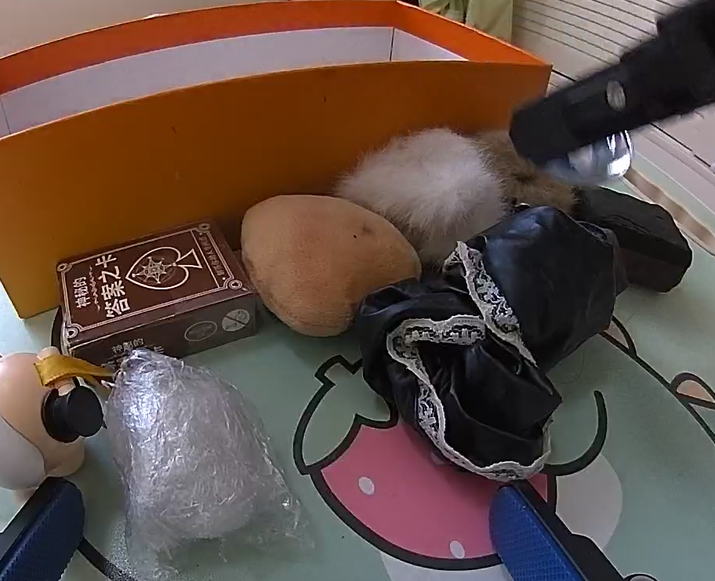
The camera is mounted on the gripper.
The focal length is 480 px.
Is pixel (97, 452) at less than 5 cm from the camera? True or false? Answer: False.
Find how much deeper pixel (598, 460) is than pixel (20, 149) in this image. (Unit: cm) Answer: 2.2 cm.
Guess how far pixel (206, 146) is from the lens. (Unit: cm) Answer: 13.8 cm.
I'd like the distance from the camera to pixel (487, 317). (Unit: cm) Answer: 11.6 cm.
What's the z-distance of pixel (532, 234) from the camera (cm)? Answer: 11.9 cm.
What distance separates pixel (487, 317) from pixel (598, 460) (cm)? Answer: 6.1 cm.
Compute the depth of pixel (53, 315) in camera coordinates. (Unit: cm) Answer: 14.2 cm.
